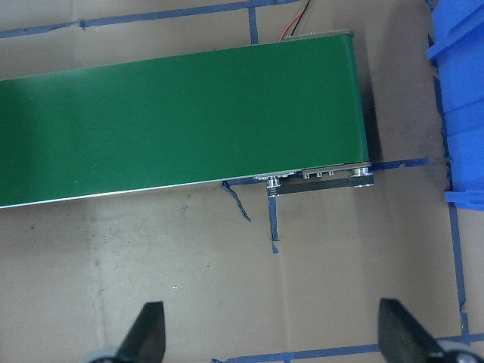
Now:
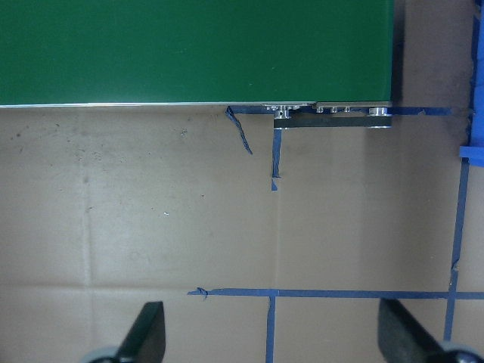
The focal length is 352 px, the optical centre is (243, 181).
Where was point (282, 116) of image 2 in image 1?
[273, 184]
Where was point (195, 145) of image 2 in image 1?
[196, 219]
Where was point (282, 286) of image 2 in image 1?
[295, 348]
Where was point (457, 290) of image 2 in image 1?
[470, 332]
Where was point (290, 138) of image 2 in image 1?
[283, 202]
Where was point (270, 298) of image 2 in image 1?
[285, 361]
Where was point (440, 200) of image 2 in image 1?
[435, 245]
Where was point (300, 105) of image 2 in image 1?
[288, 174]
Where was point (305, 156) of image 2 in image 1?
[301, 217]
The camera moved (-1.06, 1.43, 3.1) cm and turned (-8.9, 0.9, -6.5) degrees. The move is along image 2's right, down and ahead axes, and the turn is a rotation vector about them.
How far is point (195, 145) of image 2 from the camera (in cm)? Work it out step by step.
Match in image 1: (196, 219)
Lens distortion: small
Without the rotation = (196, 219) rotated by (8.9, -0.9, 6.5) degrees = (190, 158)
Parallax in y = 158 - 145 = 13 px
Pixels from centre = 158 - 181 = -23 px
Depth = (focal length * move down - pixels from centre * move ahead) / parallax = (352 * 1.43 - (-23) * 3.1) / 13 = (503.36 - (-71.3)) / 13 = 574.66 / 13 = 44.2 cm
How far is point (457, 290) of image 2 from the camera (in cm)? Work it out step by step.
Match in image 1: (470, 332)
Lens distortion: small
Without the rotation = (470, 332) rotated by (8.9, -0.9, 6.5) degrees = (436, 292)
Parallax in x = 436 - 457 = -21 px
Pixels from centre = 436 - 243 = 193 px
Depth = (focal length * move right - pixels from centre * move ahead) / parallax = (352 * (-1.06) - 193 * 3.1) / (-21) = (-373.12 - 598.3) / (-21) = -971.42 / (-21) = 46.3 cm
